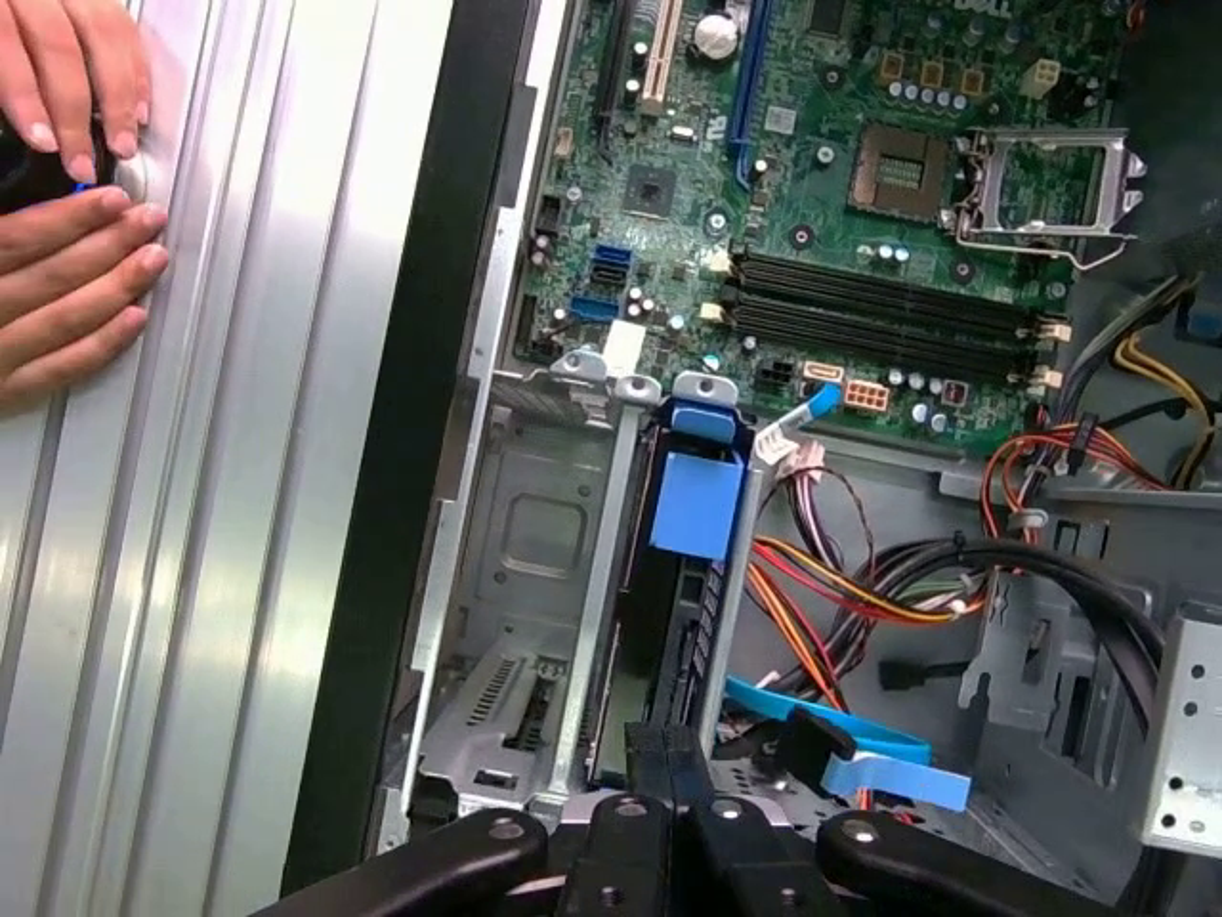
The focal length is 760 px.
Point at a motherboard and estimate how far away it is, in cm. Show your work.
Position in the image: (774, 195)
Opposite edges: (555, 133), (1081, 235)
Size in pixels = √((1081 − 555)² + (235 − 133)²) = 536 px
Actual size ≈ 23.2 cm
Depth = focal length × actual size ÷ size in pixels = 760 × 23.2 ÷ 536 = 32.9 cm
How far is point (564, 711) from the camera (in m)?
0.207
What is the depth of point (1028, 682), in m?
0.298
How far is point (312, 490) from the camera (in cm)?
36.3
